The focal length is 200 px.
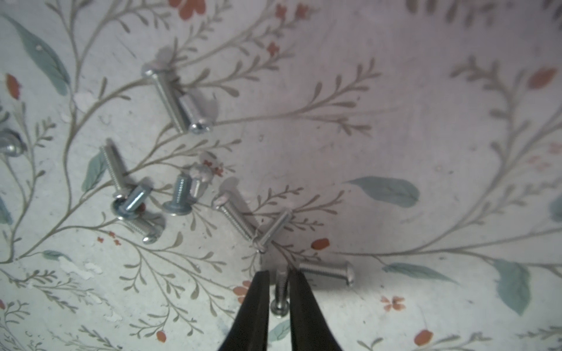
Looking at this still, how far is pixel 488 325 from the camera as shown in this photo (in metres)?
0.09

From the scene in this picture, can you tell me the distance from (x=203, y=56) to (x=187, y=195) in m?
0.05

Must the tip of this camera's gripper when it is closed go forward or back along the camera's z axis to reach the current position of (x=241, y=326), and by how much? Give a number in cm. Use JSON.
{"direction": "back", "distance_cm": 3.3}

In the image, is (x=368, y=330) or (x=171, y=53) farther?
(x=368, y=330)

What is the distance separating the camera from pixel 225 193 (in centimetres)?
8.2

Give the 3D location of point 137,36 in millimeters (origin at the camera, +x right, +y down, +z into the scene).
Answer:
(-52, -46, 72)

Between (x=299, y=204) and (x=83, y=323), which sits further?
(x=83, y=323)

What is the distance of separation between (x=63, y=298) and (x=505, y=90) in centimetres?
25.1

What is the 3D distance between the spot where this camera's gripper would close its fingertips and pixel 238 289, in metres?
0.03

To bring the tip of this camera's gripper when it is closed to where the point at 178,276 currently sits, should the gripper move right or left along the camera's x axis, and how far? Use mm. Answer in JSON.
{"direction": "left", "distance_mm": 56}

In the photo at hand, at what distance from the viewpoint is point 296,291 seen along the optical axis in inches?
3.10

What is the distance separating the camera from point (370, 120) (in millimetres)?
69

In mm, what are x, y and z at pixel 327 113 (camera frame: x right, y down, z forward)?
(18, -20, 70)

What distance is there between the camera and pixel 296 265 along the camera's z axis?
0.10 meters

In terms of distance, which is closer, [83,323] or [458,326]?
[458,326]

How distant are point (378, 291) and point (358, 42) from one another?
9.8 centimetres

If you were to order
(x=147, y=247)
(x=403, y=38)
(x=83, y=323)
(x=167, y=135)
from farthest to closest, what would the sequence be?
(x=83, y=323) > (x=147, y=247) > (x=167, y=135) > (x=403, y=38)

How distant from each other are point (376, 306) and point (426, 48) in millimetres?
103

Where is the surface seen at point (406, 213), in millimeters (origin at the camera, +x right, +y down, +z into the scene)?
(51, 15, 78)

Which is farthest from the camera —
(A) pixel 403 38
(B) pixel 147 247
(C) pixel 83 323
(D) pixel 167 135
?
(C) pixel 83 323

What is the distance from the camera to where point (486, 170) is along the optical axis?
69mm

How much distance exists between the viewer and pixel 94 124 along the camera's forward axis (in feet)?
0.28

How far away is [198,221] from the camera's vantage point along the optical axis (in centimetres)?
9.5

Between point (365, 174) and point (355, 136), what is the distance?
0.01 meters

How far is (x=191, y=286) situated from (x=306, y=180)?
89 mm

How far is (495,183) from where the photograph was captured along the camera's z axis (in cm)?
7.0

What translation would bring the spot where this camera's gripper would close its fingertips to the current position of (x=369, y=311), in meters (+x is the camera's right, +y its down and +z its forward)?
(0.045, 0.014, 0.002)
